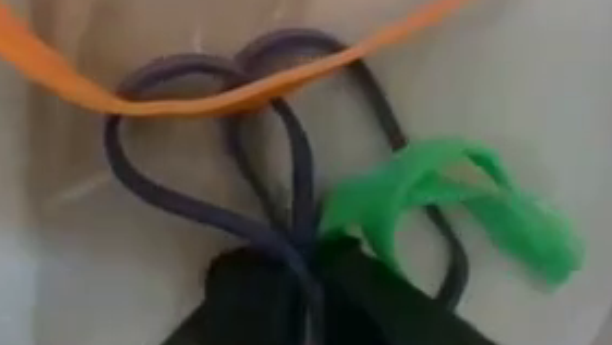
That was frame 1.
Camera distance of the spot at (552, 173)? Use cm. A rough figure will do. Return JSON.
{"result_cm": 12}
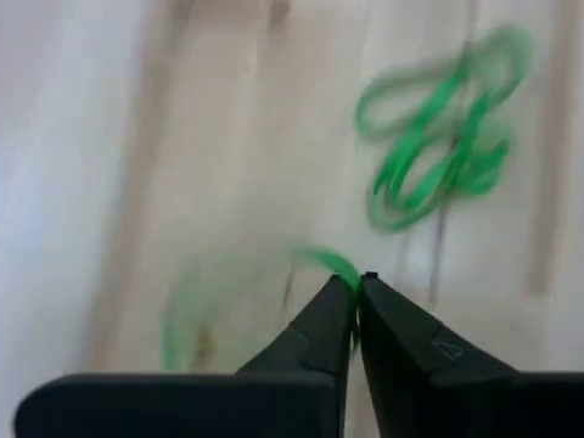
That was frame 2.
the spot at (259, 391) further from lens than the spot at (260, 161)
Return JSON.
{"result": false}
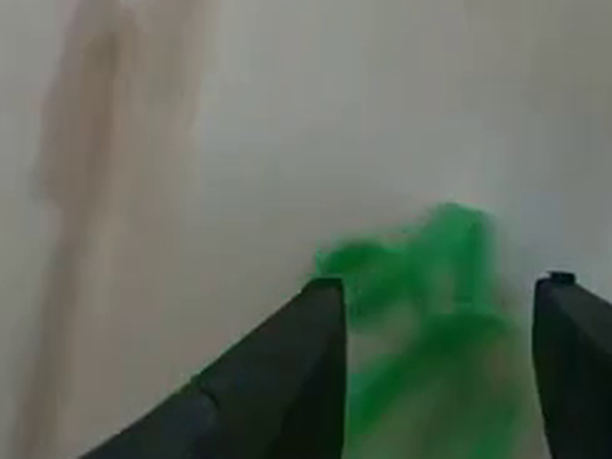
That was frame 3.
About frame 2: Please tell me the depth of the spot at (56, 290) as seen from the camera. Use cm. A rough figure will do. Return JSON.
{"result_cm": 16}
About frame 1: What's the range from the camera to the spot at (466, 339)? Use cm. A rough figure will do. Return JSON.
{"result_cm": 8}
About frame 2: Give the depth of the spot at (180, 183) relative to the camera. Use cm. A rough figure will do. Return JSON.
{"result_cm": 16}
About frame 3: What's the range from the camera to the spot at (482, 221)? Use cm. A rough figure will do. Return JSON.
{"result_cm": 13}
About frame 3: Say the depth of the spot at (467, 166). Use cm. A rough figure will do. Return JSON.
{"result_cm": 13}
